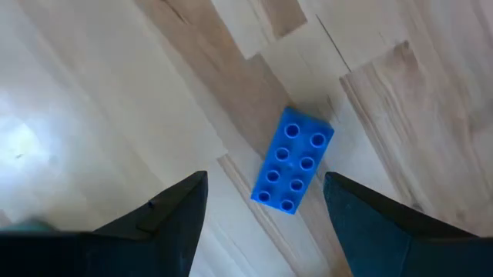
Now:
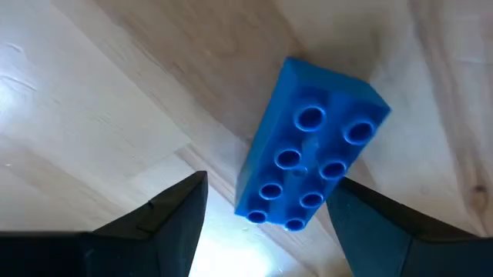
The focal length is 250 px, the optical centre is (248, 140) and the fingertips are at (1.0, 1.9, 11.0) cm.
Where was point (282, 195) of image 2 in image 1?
[279, 181]
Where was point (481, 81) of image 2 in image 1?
[391, 129]
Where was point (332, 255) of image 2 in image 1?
[319, 266]
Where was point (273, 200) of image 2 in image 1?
[274, 184]
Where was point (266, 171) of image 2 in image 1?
[270, 164]
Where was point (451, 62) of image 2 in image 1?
[371, 116]
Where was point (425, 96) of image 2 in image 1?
[363, 136]
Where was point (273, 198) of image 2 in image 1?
[274, 182]
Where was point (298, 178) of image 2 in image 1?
[288, 170]
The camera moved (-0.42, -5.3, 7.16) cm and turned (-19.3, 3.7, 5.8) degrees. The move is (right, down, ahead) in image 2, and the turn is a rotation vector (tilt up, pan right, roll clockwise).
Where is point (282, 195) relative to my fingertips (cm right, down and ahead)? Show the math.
In image 1: (279, 181)
Lens distortion: small
Without the rotation = (279, 181) rotated by (19.3, -3.7, -5.8) degrees = (262, 94)
Shift in y = 94 - 195 = -101 px
Pixels from centre = 94 - 140 = -46 px
Depth = (focal length * move down - pixels from centre * move ahead) / shift = (250 * (-5.3) - (-46) * 7.16) / (-101) = (-1325 - (-329.36)) / (-101) = -995.64 / (-101) = 9.9 cm
Right of the camera = (x - centre x) * depth / focal length = (282 - 248) * 9.9 / 250 = 1.3 cm
Down from the camera = (y - centre y) * depth / focal length = (195 - 140) * 9.9 / 250 = 2.2 cm
From the fingertips = (right, down, depth) - fingertips = (1.3, 2.2, 9.9) - (1.0, 1.9, 11.0) = (0.3, 0.3, -1.1) cm
Is that point where the fingertips would close? yes
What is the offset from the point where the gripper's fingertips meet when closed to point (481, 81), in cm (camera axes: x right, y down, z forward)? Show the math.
In image 1: (391, 129)
Lens distortion: small
Without the rotation = (391, 129) rotated by (19.3, -3.7, -5.8) degrees = (375, 27)
Shift in x = 375 - 481 = -106 px
Pixels from centre = 375 - 248 = 127 px
Depth = (focal length * move right - pixels from centre * move ahead) / shift = (250 * (-0.42) - 127 * 7.16) / (-106) = (-105 - 909.32) / (-106) = -1014.32 / (-106) = 9.6 cm
Right of the camera = (x - centre x) * depth / focal length = (481 - 248) * 9.6 / 250 = 8.9 cm
Down from the camera = (y - centre y) * depth / focal length = (81 - 140) * 9.6 / 250 = -2.3 cm
From the fingertips = (right, down, depth) - fingertips = (8.9, -2.3, 9.6) - (1.0, 1.9, 11.0) = (7.9, -4.2, -1.4) cm
Is that point where the fingertips would close? no
